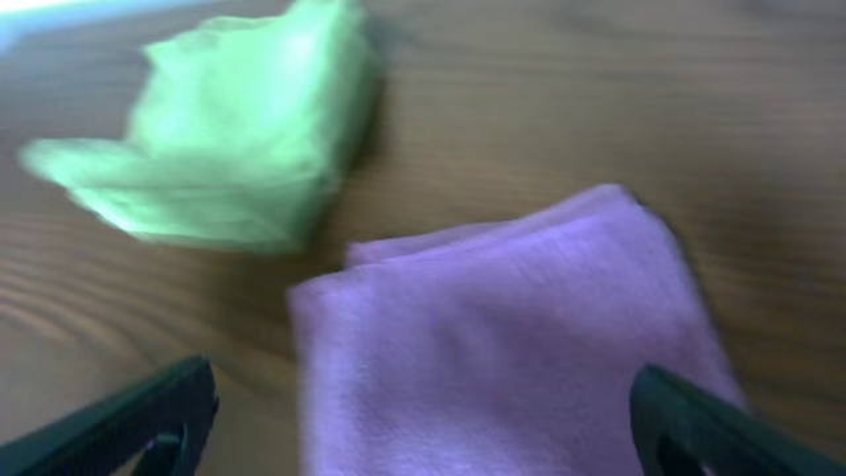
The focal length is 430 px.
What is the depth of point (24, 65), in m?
0.456
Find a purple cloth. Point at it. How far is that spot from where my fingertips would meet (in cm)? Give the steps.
Where the fingertips would meet: at (418, 393), depth ≈ 9.5 cm
Purple cloth: at (485, 331), depth ≈ 18.1 cm
Ahead = object depth − fingertip depth = 18.1 − 9.5 = 8.6 cm
Right of the fingertips ≈ 2.8 cm
Down from the fingertips ≈ 0.5 cm
Total distance = √(ahead² + right² + down²) = √(8.6² + 2.8² + 0.5²) = 9.1 cm
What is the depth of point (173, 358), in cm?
22.5
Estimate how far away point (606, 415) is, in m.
0.156
